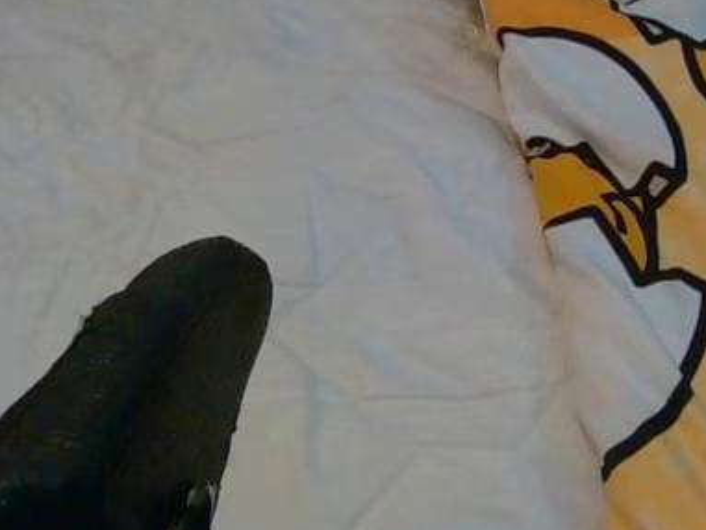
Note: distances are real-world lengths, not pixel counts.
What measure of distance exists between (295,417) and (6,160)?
280 mm

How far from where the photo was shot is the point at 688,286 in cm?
28.9

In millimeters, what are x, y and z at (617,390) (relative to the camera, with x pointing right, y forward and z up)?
(95, 266, -45)

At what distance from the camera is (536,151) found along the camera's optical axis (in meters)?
0.365

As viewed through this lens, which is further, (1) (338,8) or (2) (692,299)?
(1) (338,8)

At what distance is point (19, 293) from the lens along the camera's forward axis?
39.4 cm

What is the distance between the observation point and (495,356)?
1.026ft

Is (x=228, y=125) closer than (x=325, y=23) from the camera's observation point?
Yes

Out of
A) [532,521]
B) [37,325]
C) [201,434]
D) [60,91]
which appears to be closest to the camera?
[201,434]

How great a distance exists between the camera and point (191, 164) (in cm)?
44.8

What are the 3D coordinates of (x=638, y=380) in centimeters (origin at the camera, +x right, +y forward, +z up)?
(10.2, 26.4, -4.2)

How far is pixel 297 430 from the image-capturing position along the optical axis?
307mm

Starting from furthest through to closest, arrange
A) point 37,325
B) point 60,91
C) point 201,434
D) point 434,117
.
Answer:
1. point 60,91
2. point 434,117
3. point 37,325
4. point 201,434

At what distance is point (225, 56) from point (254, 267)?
0.460m

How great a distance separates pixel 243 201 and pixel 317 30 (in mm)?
184

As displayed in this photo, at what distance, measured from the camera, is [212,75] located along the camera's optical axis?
518 millimetres

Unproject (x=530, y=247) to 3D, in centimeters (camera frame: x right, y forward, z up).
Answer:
(8.3, 35.0, 0.8)

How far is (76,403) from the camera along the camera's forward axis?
0.221ft

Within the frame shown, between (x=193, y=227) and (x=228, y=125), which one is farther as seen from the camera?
(x=228, y=125)

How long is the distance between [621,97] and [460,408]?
0.173 meters

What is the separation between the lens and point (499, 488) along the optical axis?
276 mm

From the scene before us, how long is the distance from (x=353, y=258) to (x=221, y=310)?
280 mm

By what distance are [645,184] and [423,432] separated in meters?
0.148
